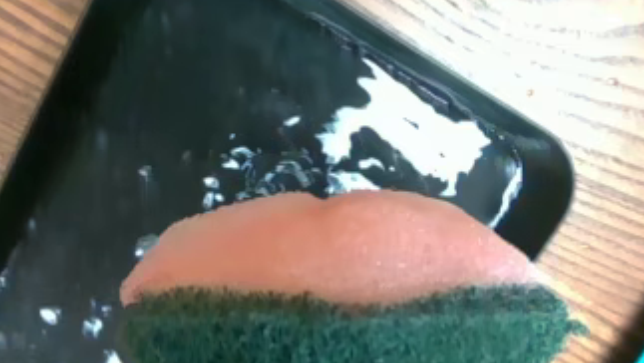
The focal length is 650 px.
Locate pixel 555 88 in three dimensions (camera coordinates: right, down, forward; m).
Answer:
(0.100, -0.039, 0.277)

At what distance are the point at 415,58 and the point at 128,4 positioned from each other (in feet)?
0.376

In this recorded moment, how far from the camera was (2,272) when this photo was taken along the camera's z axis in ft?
0.897

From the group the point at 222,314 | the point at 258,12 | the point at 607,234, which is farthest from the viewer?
the point at 607,234

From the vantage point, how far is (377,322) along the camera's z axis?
65 millimetres

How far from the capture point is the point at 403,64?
268 mm

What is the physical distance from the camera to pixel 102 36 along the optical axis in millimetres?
255

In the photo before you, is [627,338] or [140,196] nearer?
[140,196]

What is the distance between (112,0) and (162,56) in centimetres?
2.8

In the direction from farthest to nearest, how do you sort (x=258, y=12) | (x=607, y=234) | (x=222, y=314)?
(x=607, y=234) > (x=258, y=12) > (x=222, y=314)

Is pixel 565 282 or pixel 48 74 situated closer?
pixel 48 74

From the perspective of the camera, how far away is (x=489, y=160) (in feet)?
0.912

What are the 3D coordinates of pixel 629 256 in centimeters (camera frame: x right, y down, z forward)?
(14.2, 3.5, 29.3)

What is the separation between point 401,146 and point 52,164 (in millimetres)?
144

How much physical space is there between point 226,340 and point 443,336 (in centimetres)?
2.2

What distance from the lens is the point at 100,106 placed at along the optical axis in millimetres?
266

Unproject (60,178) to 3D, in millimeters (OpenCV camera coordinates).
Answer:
(-108, -1, 270)

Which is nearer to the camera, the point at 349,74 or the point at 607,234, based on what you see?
the point at 349,74

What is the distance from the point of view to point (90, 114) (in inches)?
10.48

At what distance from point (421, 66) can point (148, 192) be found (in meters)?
0.125

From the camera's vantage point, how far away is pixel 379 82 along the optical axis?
10.62 inches

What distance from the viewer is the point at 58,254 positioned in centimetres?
27.6

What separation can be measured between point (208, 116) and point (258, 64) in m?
0.029
